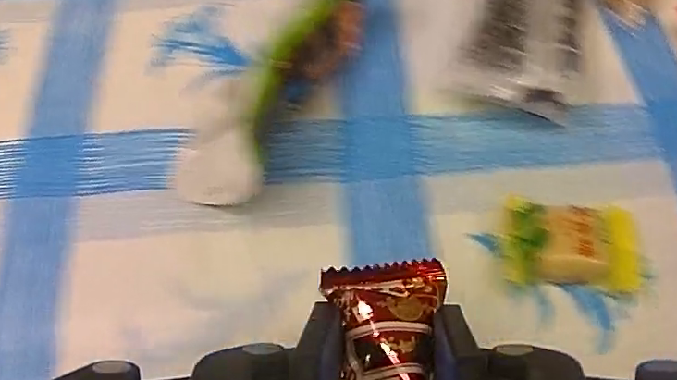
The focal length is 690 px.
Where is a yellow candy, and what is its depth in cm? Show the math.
Position in the image: (573, 247)
Edges: (568, 284), (574, 206)
Apparent span = sqrt((574 - 568)**2 + (284 - 206)**2) = 78 px
Real span ~ 2.5 cm
Distance from the camera = focal length * real span / apparent span = 690 * 2.5 / 78 = 22.1 cm
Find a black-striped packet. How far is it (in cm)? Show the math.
Position in the image: (527, 34)
Edges: (474, 13), (583, 41)
Apparent span = sqrt((583 - 474)**2 + (41 - 13)**2) = 113 px
Real span ~ 4.3 cm
Distance from the camera = focal length * real span / apparent span = 690 * 4.3 / 113 = 26.3 cm
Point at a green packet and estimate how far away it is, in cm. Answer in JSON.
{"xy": [305, 57], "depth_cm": 23.6}
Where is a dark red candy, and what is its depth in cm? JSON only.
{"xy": [390, 364], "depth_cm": 14.6}
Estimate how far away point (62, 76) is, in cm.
25.9
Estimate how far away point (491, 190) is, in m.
0.23
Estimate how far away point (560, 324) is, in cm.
20.3
